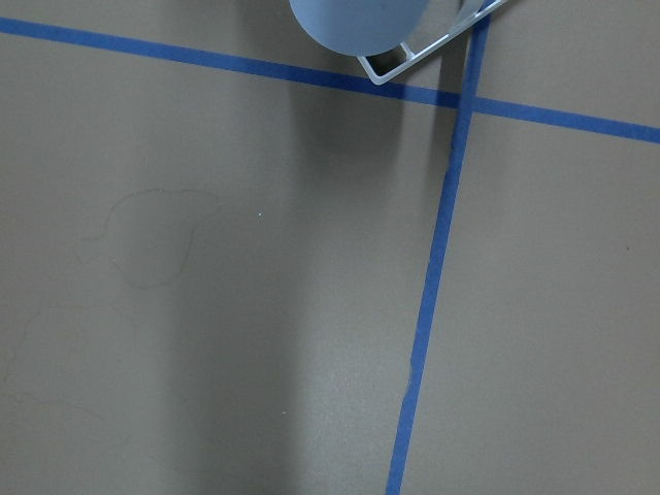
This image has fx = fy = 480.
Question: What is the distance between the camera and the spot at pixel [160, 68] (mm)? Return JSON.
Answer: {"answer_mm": 325}

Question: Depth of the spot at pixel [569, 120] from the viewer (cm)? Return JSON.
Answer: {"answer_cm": 32}

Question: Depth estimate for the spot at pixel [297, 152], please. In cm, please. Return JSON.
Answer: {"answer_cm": 33}

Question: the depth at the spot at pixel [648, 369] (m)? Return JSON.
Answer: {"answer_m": 0.33}

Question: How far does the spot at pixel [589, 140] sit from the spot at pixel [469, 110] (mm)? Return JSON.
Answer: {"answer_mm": 83}

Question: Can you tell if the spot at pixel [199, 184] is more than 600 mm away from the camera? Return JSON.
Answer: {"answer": false}

